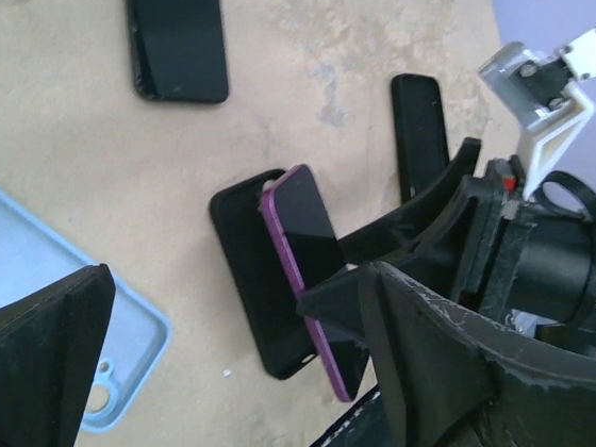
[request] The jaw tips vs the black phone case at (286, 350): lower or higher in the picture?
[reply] higher
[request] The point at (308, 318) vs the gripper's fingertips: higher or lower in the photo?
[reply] lower
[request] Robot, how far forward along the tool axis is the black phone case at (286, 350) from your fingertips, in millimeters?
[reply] roughly 68 millimeters
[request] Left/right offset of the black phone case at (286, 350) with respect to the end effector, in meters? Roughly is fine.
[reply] 0.03 meters right
